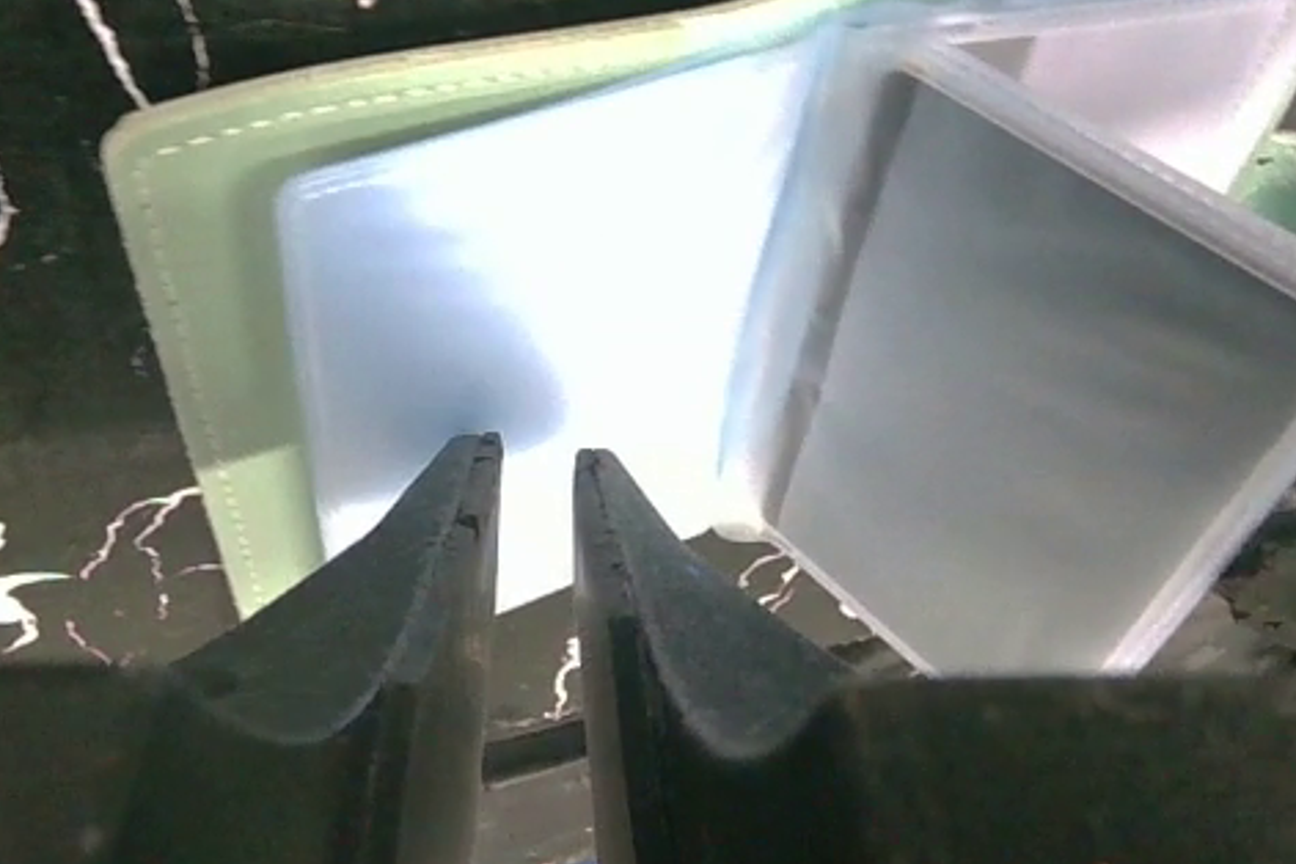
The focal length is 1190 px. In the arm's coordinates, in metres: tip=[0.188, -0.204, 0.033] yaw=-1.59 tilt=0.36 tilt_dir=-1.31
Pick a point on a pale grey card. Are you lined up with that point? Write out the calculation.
Pale grey card: at (1055, 372)
Spot straight below the gripper: (499, 403)
Error right in the picture ≈ 0.054 m
Error up in the picture ≈ 0.022 m
Picture right, in the arm's axes = (cos(yaw), sin(yaw)) = (cos(-1.59), sin(-1.59)) = (-0.019, -1.000)
Picture up, in the arm's axes = (-sin(yaw), cos(yaw)) = (1.000, -0.019)
Move = error right × picture right + error up × picture up = 0.054 × (-0.019, -1.000) + 0.022 × (1.000, -0.019) = (0.021, -0.054) m
New position = tip + move = (0.188, -0.204) + (0.021, -0.054) = (0.209, -0.258) m
Length of the move = √(0.021² + (-0.054)²) = 0.058 m
Lined up (within 0.02 m)? 0.058 ≥ 0.02, so no
